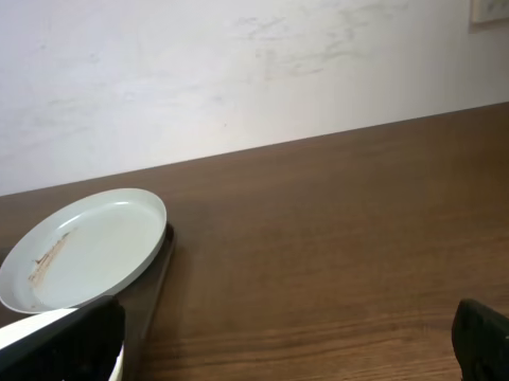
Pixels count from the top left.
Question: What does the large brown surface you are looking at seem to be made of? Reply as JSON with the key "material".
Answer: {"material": "wood"}

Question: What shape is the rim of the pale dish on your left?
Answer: Round, seen as an oval

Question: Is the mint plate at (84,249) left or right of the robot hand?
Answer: left

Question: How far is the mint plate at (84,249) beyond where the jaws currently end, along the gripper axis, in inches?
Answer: 11.0 inches

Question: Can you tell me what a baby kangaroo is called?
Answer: A joey

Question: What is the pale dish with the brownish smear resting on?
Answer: It is resting on a dark brown object with a straight edge.

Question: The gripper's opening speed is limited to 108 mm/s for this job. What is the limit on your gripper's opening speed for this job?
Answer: The gripper's opening speed is limited to 108 mm/s.

